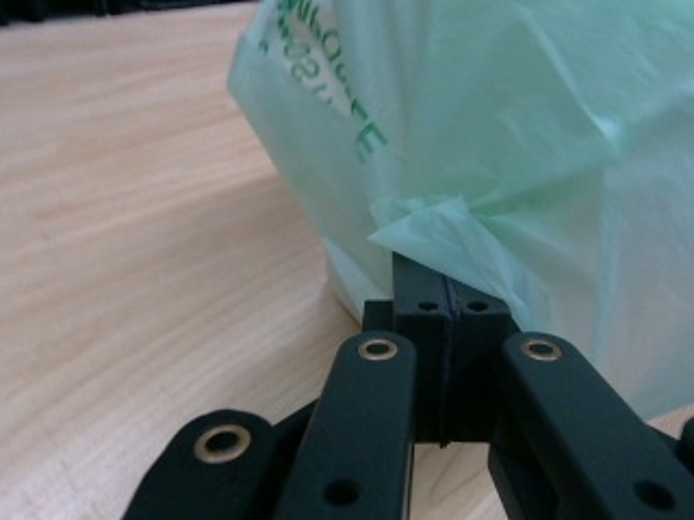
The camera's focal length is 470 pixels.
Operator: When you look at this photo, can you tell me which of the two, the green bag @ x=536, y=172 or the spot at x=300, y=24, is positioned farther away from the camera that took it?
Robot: the spot at x=300, y=24
